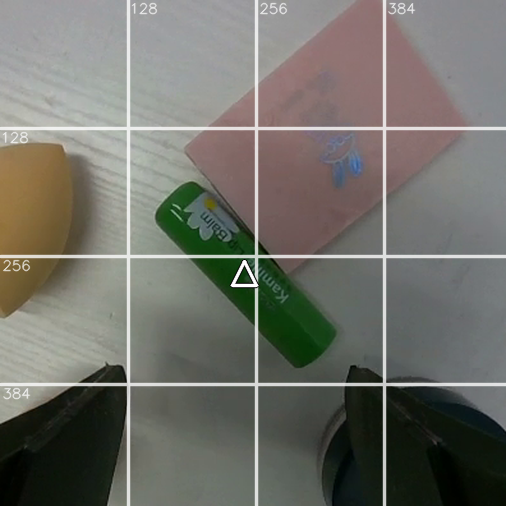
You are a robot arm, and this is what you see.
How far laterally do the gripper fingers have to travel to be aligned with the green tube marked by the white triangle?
right 0.3 centimetres
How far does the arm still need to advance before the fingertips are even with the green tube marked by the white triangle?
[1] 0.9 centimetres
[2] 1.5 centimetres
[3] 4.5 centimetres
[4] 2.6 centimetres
4
